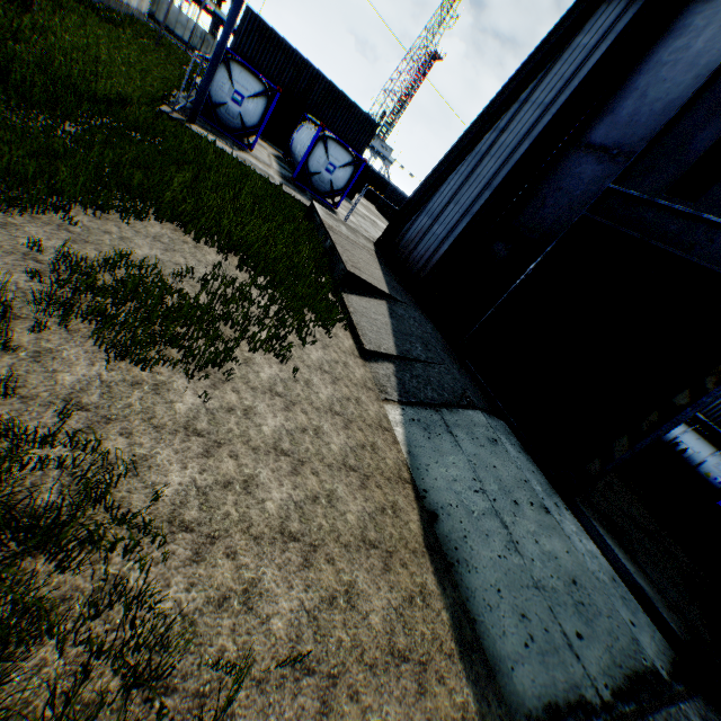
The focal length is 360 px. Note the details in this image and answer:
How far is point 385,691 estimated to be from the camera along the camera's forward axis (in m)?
2.92

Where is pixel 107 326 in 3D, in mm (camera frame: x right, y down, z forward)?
(-2571, -349, 3664)

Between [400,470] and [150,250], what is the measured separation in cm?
523

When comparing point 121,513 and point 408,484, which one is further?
point 408,484

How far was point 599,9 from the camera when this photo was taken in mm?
10414

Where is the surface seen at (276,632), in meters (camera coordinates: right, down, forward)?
(-0.64, 2.08, 2.76)

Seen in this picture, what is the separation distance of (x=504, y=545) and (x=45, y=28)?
17.9m

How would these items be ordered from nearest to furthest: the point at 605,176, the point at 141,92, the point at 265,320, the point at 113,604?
the point at 113,604
the point at 265,320
the point at 605,176
the point at 141,92

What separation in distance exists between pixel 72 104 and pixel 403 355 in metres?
8.86

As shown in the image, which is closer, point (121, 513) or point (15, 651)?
point (15, 651)

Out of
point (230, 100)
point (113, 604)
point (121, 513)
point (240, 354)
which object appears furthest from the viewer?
point (230, 100)

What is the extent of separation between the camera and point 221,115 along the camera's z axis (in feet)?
55.1

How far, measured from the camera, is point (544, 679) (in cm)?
378

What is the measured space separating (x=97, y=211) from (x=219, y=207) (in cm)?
323

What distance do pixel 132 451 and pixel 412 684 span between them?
3146 millimetres

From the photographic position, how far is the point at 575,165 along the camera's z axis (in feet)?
32.2

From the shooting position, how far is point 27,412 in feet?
9.40

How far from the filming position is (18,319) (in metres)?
3.44

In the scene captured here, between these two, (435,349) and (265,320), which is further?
(435,349)

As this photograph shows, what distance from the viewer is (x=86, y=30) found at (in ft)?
44.8

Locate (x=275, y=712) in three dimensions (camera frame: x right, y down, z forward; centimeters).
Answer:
(-57, 234, 240)

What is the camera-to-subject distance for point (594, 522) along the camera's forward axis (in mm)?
6621

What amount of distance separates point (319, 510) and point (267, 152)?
74.7 ft
